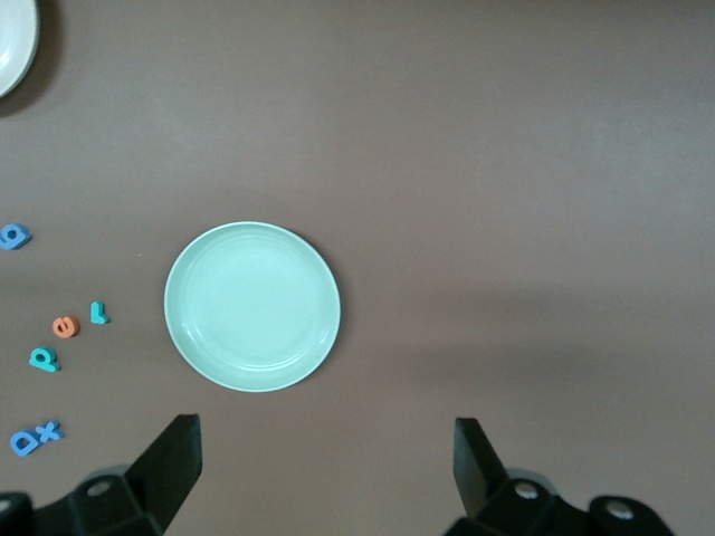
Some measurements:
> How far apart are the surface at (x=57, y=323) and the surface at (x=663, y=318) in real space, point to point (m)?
0.724 m or so.
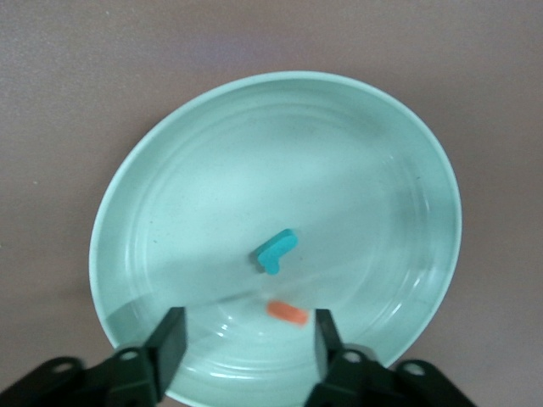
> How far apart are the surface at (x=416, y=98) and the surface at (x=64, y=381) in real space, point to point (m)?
0.208 m or so.
